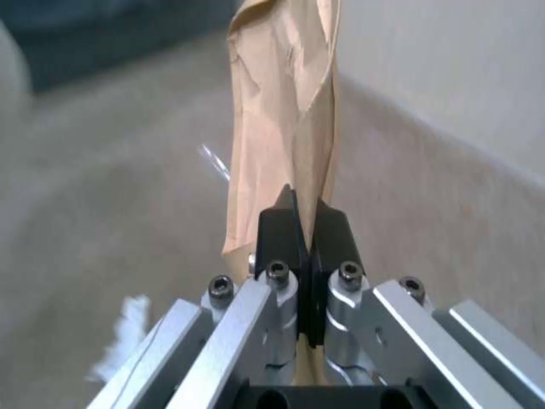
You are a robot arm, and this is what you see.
Estimate how far from the lens the surface at (x=405, y=168) is. Answer in millimeters. About 565 mm.
Estimate how far from the lens the surface at (x=481, y=76) is. Answer in millimeters. About 537 mm.
Could you estimate how far the surface at (x=54, y=208) is from the camera? Answer in millimeters. About 503 mm.
